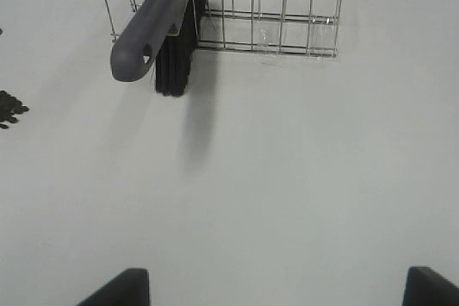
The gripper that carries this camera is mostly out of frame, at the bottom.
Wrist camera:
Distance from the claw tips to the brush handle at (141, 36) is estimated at 30.2 cm.
